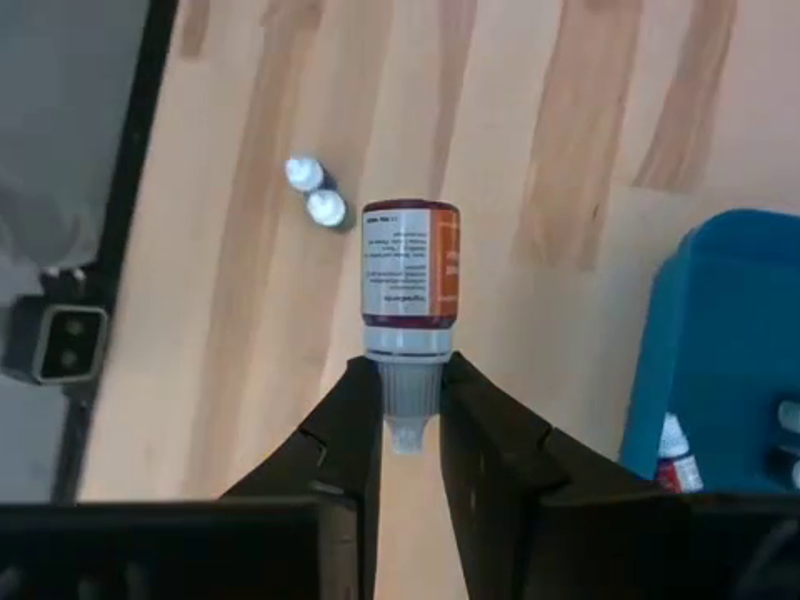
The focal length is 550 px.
### How broad is the bottle near (409, 225)?
0.016 metres.

### How far is the blue tray near (775, 314) from where the picture was taken?
0.263 metres.

### Determine the length of the bottle near (409, 225).
0.048 metres.

### Distance between the blue tray near (775, 314) and the bottle near (409, 225) please
0.252 metres.

### What depth would a depth sensor at the camera report for the bottle near (409, 225)?
0.102 metres.

